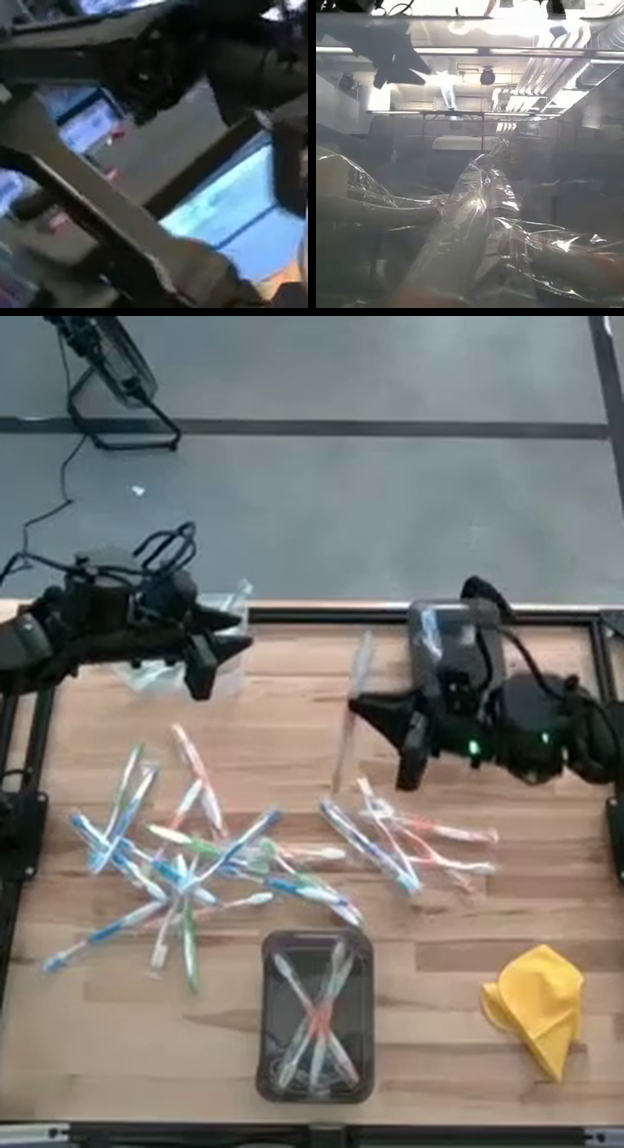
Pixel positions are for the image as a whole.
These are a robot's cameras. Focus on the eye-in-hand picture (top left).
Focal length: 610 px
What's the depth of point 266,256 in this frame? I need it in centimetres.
The range from the camera to point 266,256 is 266.1 cm.
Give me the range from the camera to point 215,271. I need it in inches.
The camera sees point 215,271 at a depth of 23.5 in.
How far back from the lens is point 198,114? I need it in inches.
The camera sees point 198,114 at a depth of 46.6 in.
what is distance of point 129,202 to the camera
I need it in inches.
The distance between the lens and point 129,202 is 23.7 in.
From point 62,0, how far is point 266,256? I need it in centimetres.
The distance separating point 62,0 and point 266,256 is roughly 172.0 cm.
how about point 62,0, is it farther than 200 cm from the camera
no
